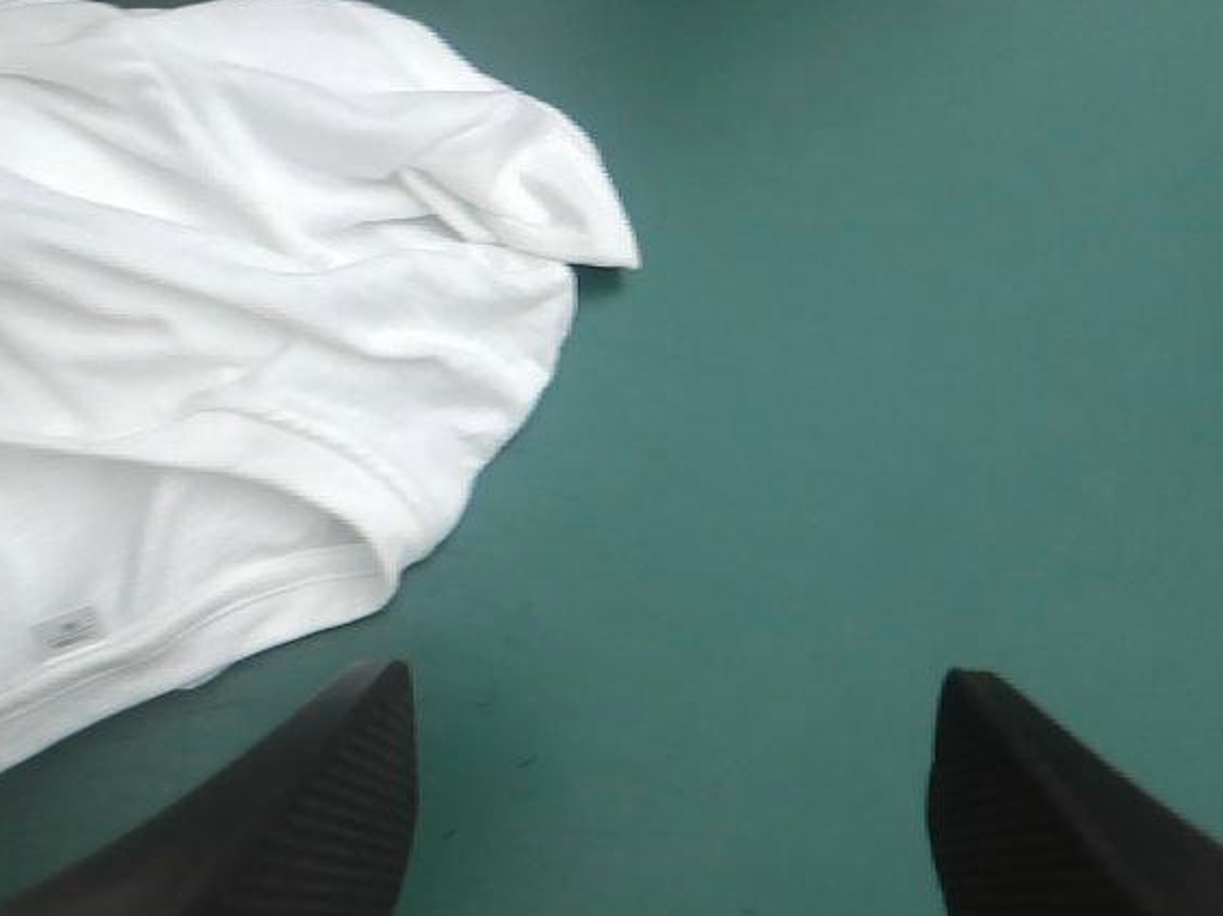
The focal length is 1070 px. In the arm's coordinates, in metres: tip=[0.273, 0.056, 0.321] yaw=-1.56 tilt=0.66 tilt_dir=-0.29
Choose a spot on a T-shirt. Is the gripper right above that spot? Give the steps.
T-shirt: pixel (280, 239)
Where the gripper would land: (496, 740)
Gap right in the picture ≈ -0.082 m
Gap up in the picture ≈ 0.162 m
Picture right, in the arm's axes = (cos(yaw), sin(yaw)) = (cos(-1.56), sin(-1.56)) = (0.011, -1.000)
Picture up, in the arm's axes = (-sin(yaw), cos(yaw)) = (1.000, 0.011)
Move = gap right · picture right + gap up · picture up = -0.082 · (0.011, -1.000) + 0.162 · (1.000, 0.011) = (0.161, 0.084) m
Target = tip + move = (0.273, 0.056) + (0.161, 0.084) = (0.434, 0.140) m
Distance to move = √(0.161² + 0.084²) = 0.182 m
Lined up (within 0.02 m)? 0.182 ≥ 0.02, so no
